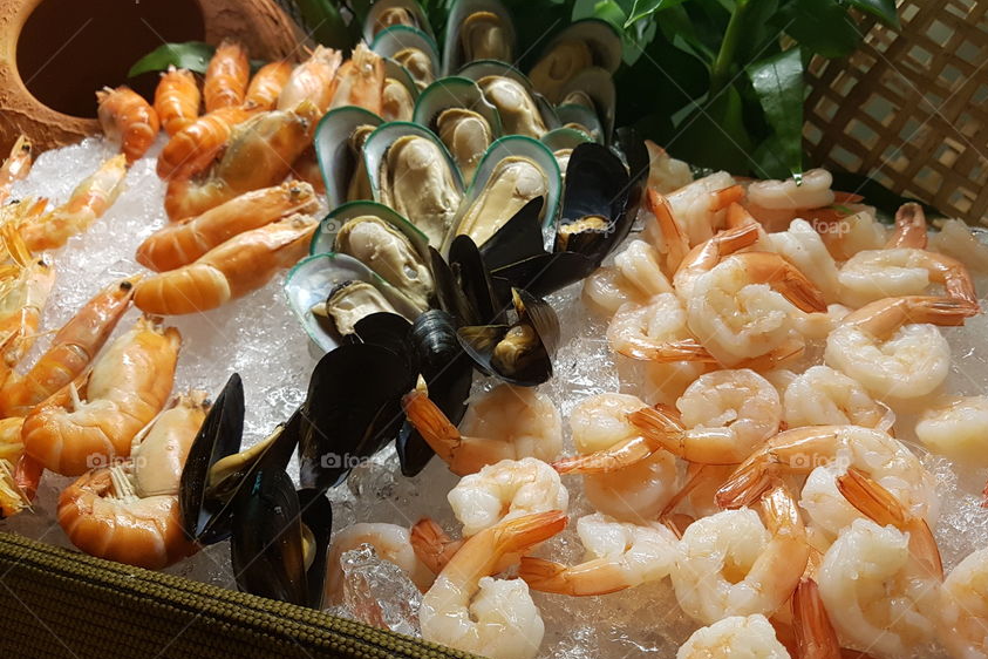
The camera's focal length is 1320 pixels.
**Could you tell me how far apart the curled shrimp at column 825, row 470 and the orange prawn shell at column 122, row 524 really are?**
25.2 cm.

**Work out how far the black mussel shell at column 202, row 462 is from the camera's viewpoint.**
46.8 cm.

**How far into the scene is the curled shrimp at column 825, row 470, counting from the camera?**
45.8 cm.

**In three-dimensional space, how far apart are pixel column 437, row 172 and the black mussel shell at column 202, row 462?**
19.9 cm.

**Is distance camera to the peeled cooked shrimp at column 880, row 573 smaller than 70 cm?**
Yes.

